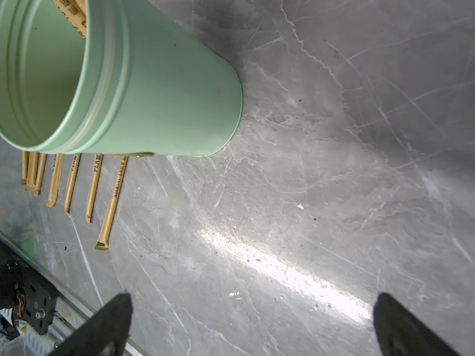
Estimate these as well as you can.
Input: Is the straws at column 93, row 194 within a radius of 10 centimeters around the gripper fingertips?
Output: no
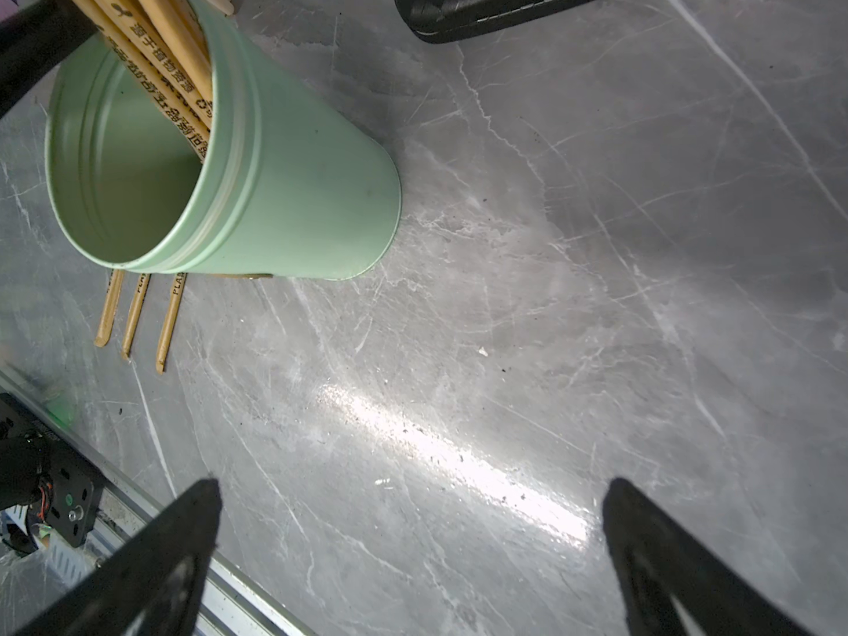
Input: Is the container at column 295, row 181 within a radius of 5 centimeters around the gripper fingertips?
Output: no
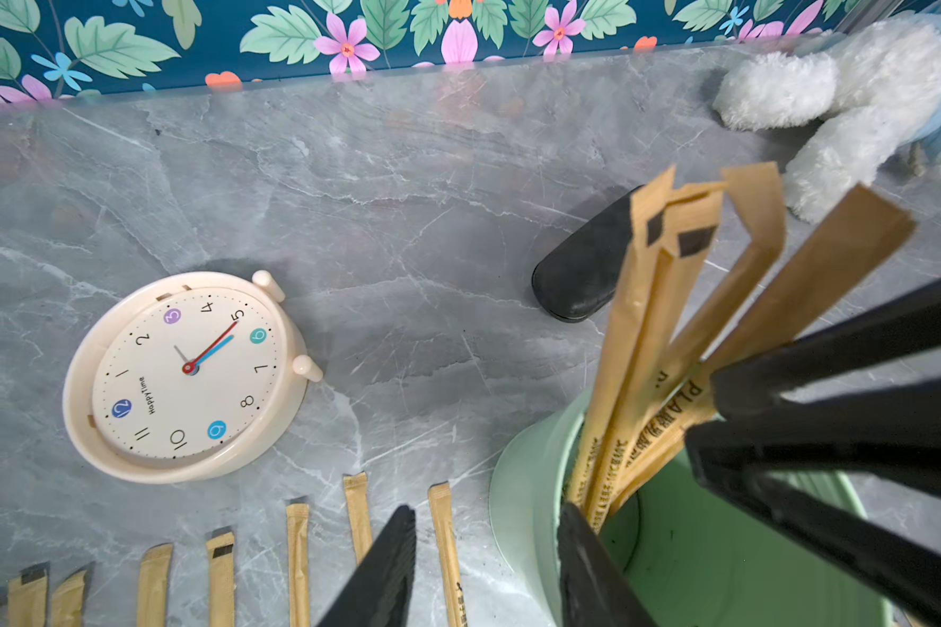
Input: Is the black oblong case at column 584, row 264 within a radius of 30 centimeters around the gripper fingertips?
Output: yes
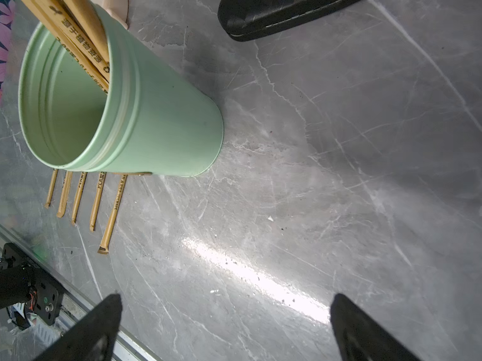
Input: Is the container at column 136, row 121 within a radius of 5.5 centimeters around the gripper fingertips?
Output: no
